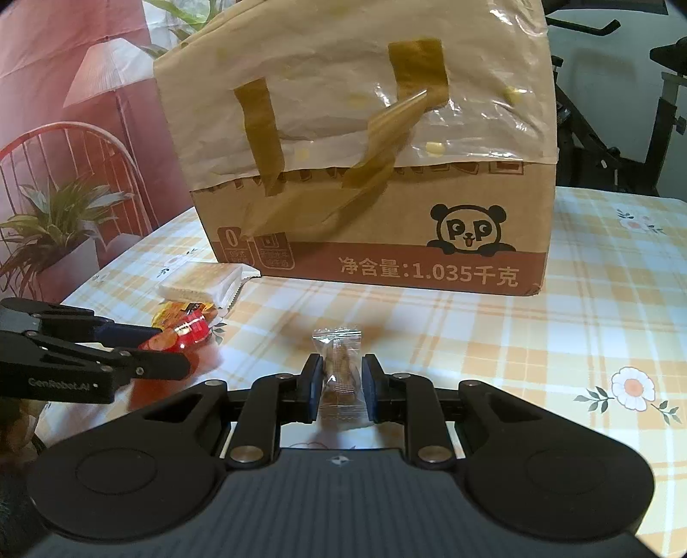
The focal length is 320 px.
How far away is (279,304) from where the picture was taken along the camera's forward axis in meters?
0.250

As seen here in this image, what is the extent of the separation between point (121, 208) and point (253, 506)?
0.652 meters

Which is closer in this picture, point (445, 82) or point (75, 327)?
point (445, 82)

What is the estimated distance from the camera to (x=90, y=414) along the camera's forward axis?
0.181 metres

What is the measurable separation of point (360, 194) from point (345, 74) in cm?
7.5

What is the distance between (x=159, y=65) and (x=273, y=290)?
229mm

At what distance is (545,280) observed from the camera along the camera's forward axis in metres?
0.198

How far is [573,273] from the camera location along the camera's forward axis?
0.642 feet

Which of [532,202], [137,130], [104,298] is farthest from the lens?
[137,130]

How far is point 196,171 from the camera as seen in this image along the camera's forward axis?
0.245m

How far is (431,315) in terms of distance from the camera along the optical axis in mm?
201

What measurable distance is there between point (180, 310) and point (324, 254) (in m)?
0.129

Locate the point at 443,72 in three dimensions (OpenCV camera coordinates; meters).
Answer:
(0.052, -0.109, 0.132)

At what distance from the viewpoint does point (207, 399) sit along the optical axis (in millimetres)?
76

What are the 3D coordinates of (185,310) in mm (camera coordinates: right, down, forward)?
(-127, 21, 239)

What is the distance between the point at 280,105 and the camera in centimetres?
17.8

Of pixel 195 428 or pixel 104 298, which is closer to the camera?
pixel 195 428

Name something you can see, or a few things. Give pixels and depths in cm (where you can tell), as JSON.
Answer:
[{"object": "red packet", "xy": [185, 339], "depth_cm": 19.4}, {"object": "red chair", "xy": [65, 146]}, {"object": "small clear-wrapped brown candy", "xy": [339, 378]}, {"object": "plant", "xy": [47, 228]}, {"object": "exercise bike", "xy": [661, 139]}]
